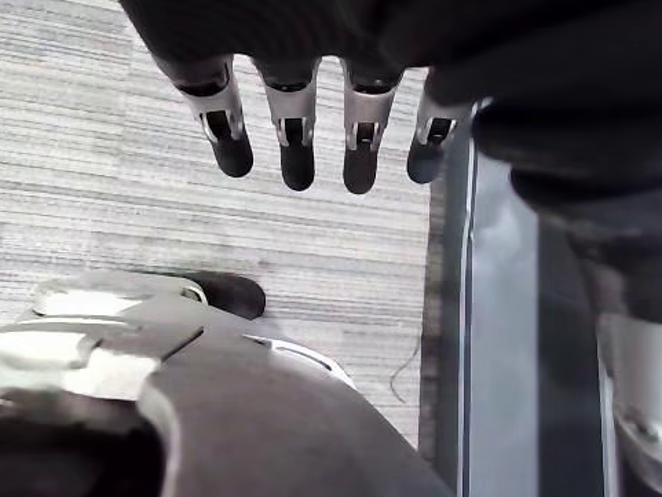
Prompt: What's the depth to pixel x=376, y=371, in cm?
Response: around 57.3 cm

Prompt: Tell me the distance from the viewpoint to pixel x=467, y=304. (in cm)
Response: around 48.2 cm

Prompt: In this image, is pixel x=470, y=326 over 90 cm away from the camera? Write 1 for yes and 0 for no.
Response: 0

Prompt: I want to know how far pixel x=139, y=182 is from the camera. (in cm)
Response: around 55.6 cm

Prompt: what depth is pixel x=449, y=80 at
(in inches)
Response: around 2.8 in

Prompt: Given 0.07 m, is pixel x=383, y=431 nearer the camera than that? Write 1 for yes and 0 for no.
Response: 0

